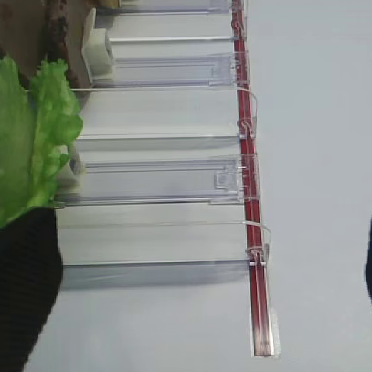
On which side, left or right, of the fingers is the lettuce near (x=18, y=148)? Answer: My answer: left.
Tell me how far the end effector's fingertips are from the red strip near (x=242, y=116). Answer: Approximately 0.252 metres.
